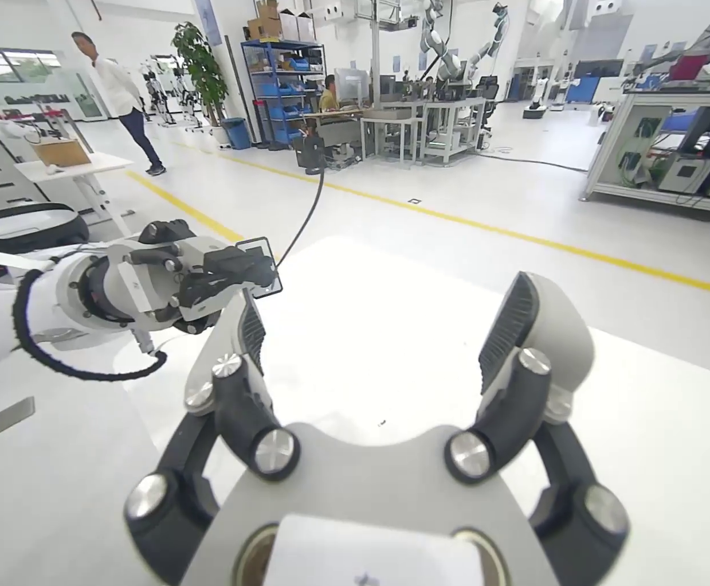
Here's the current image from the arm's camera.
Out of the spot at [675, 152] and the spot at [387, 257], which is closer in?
The spot at [387, 257]

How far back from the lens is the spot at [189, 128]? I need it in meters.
5.73 metres

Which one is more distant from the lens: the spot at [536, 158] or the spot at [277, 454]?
The spot at [536, 158]

